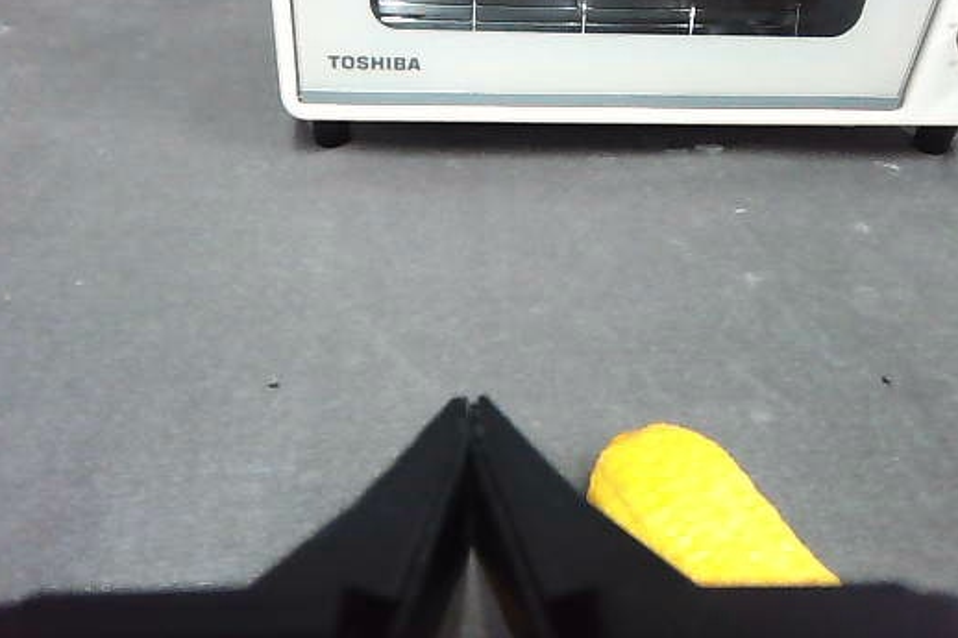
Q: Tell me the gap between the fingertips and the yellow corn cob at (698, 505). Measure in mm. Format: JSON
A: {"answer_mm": 109}
